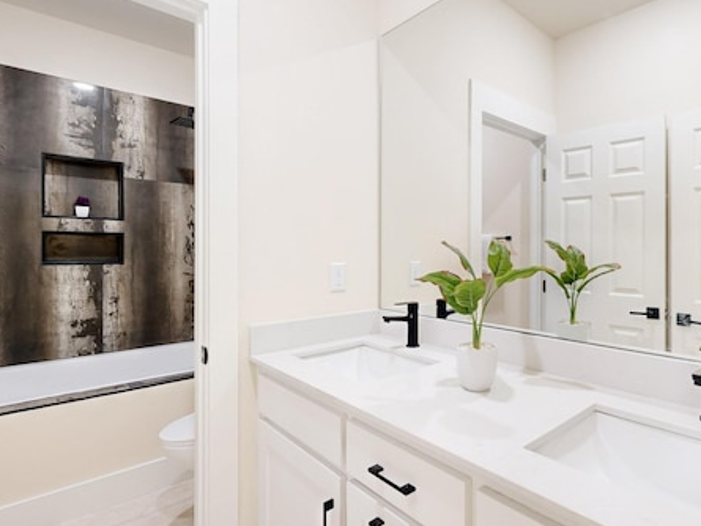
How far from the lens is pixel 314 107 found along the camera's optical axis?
5.19 feet

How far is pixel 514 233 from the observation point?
4.45 feet

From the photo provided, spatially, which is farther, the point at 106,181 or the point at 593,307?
the point at 106,181

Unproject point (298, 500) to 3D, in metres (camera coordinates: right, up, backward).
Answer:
(-0.14, -0.68, -1.21)

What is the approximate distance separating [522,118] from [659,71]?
38 centimetres

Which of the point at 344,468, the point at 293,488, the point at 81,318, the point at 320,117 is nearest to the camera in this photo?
the point at 344,468

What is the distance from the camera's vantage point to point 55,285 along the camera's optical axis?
8.73 feet

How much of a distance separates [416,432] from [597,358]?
2.01 feet

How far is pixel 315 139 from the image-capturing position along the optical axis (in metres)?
1.59

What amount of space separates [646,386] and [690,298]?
244mm

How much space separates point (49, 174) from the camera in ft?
8.72

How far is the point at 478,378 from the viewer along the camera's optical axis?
3.49ft

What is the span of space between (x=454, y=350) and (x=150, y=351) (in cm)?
234

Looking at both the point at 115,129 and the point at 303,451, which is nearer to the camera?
the point at 303,451

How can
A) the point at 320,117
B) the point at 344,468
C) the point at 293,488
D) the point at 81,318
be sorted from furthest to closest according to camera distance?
the point at 81,318 → the point at 320,117 → the point at 293,488 → the point at 344,468

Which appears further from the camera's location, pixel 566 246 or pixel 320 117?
pixel 320 117

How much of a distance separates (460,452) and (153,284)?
9.17 ft

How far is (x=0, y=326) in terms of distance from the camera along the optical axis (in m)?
2.50

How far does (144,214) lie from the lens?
299 centimetres

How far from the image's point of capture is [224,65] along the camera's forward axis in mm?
1344

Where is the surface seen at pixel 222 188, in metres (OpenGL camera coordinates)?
(-0.41, 0.25, -1.36)

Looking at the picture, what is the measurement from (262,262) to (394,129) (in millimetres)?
825

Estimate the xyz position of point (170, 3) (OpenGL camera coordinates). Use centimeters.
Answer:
(-56, 82, -129)
